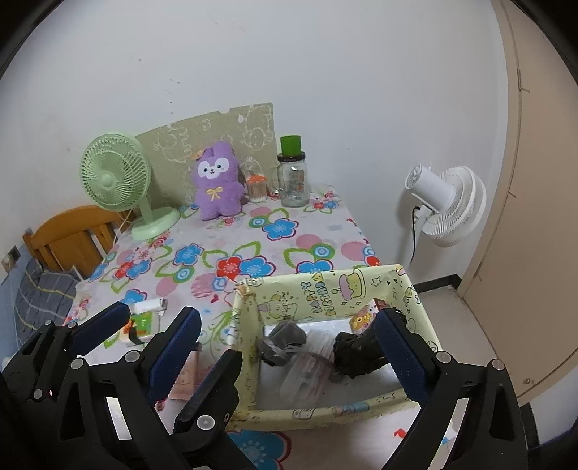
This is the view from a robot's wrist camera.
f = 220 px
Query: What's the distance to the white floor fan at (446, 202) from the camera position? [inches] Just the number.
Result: 21.9
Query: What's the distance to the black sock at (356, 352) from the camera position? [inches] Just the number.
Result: 7.8
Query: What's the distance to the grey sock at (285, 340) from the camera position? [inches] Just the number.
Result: 9.3
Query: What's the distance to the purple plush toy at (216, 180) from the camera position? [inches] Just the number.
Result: 21.8
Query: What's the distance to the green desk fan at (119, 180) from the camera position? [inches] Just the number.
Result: 15.9
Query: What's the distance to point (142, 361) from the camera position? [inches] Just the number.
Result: 2.5
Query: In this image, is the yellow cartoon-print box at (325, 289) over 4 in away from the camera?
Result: Yes.
